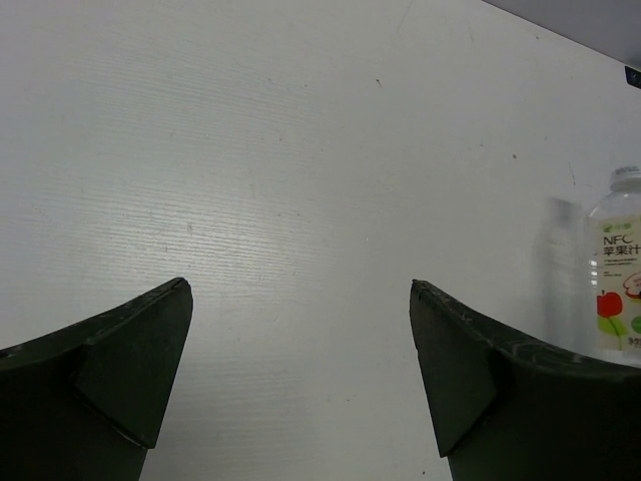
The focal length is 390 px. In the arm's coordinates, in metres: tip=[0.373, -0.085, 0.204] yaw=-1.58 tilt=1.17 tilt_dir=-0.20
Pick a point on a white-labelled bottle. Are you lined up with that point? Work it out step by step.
White-labelled bottle: at (622, 313)
Going straight down, the gripper lands at: (210, 315)
Error right in the picture ≈ 0.368 m
Error up in the picture ≈ 0.007 m
Picture right, in the arm's axes = (cos(yaw), sin(yaw)) = (cos(-1.58), sin(-1.58)) = (-0.009, -1.000)
Picture up, in the arm's axes = (-sin(yaw), cos(yaw)) = (1.000, -0.009)
Move = error right × picture right + error up × picture up = 0.368 × (-0.009, -1.000) + 0.007 × (1.000, -0.009) = (0.004, -0.368) m
Target = tip + move = (0.373, -0.085) + (0.004, -0.368) = (0.377, -0.453) m
Length of the move = √(0.004² + (-0.368)²) = 0.368 m
Lined up (within 0.02 m)? 0.368 ≥ 0.02, so no
